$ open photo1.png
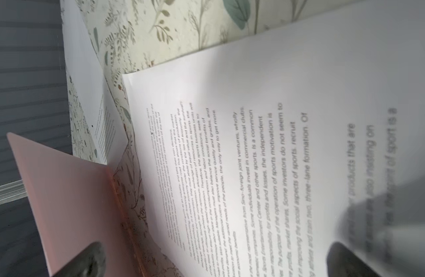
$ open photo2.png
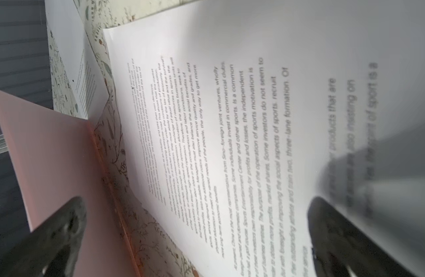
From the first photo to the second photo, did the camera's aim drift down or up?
Down
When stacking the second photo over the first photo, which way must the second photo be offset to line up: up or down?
Down
